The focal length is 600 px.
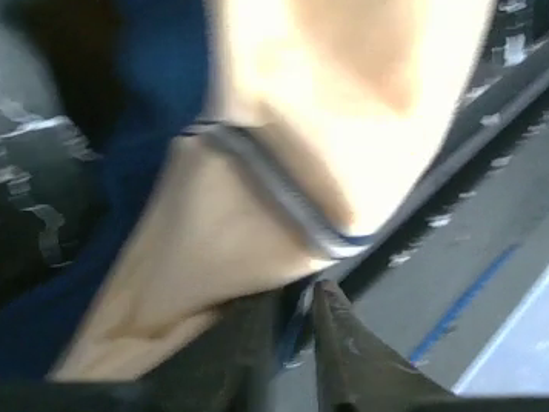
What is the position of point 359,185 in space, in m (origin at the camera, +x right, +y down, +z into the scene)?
(0.015, -0.004, 0.108)

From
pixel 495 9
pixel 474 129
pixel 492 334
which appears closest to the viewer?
pixel 495 9

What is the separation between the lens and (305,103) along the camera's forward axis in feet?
0.352

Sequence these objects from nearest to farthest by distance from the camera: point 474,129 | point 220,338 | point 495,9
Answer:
point 220,338
point 495,9
point 474,129

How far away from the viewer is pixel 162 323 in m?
0.117

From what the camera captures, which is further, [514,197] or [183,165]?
[514,197]

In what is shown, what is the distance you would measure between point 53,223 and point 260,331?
1.88 inches

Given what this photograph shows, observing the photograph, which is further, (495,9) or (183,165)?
(495,9)

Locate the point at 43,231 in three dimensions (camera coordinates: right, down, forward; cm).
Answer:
(-4.5, 0.5, 11.9)

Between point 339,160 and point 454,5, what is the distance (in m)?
0.044

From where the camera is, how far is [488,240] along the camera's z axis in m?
0.284

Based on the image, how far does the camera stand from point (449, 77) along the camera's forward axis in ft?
0.399

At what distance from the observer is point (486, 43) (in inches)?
8.80

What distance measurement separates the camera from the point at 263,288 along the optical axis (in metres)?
0.119

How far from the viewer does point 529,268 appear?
1.112ft

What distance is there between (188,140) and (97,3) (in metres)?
0.031

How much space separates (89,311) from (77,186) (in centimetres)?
2.5

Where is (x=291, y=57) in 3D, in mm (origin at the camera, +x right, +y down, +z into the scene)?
(3, -27, 109)

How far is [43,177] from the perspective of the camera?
116 mm

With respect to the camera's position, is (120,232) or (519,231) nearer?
(120,232)

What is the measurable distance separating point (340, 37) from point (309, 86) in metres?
0.013

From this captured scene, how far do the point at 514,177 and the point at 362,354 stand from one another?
22.1cm

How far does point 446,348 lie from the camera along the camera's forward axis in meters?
0.285
